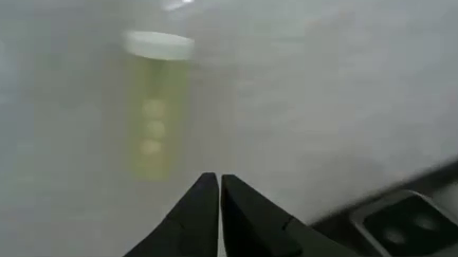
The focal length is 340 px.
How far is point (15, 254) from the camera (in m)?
0.180
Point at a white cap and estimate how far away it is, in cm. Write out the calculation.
Pixel: (159, 46)
Endpoints: (125, 42), (192, 49)
Span in pixels = √((192 - 125)² + (49 - 42)²) = 67 px
True span ≈ 3.0 cm
Depth = focal length · true span / span in pixels = 340 · 3.0 / 67 = 15.2 cm
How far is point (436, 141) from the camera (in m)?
0.207
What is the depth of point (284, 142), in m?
0.185
